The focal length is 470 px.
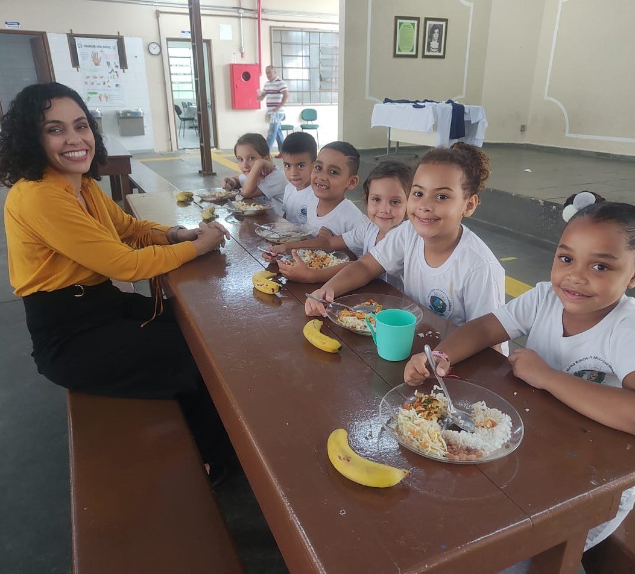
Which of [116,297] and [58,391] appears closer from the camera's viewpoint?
[116,297]

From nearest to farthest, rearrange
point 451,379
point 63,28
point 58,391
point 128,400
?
point 451,379 → point 128,400 → point 58,391 → point 63,28

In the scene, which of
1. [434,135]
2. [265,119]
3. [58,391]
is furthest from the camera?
[265,119]

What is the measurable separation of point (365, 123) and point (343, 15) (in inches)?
65.3

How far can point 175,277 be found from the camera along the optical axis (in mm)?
1712

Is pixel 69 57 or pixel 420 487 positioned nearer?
pixel 420 487

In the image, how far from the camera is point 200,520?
1072 mm

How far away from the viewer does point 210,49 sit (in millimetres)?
10414

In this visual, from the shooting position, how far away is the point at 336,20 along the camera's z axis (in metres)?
11.3

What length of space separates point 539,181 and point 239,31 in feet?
26.5

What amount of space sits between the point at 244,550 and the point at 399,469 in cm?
100

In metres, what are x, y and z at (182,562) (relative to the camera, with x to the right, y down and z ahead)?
(-0.28, 0.56, 0.96)

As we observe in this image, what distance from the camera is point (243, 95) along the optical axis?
35.7 ft

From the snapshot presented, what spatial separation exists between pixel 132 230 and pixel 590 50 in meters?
7.28

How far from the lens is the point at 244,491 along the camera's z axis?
1765mm

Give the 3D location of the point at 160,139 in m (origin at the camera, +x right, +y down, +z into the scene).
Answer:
(-3.56, -3.33, 10.70)

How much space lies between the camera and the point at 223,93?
1087 cm

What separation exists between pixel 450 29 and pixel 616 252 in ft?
27.4

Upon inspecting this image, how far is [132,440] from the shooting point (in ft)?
4.42

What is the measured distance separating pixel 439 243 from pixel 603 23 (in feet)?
22.8

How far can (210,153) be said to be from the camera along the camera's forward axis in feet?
23.8

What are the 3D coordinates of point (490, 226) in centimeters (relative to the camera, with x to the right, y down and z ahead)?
(189, -66, 517)

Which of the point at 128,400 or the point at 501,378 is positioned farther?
the point at 128,400
